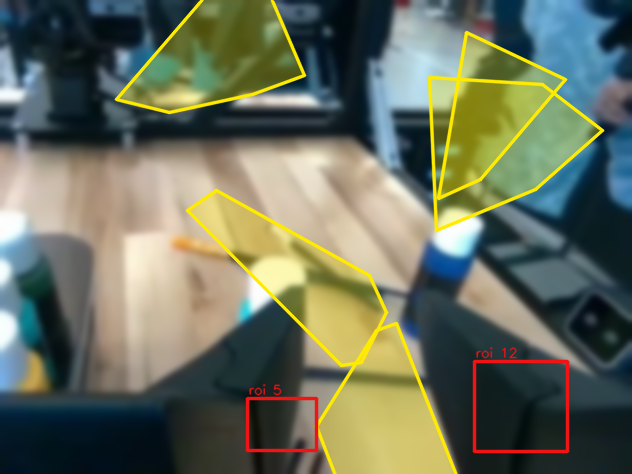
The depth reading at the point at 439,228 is 272 millimetres.
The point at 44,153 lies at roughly 467 millimetres from the camera.
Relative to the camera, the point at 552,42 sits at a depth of 1860 millimetres.
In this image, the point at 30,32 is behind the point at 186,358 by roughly 166 millimetres.
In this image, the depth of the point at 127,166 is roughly 467 millimetres.
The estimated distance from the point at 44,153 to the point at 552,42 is 2086 millimetres.
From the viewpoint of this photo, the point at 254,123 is 568 millimetres away.
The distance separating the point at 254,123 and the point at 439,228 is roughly 366 millimetres.
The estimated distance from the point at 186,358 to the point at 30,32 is 389 millimetres.
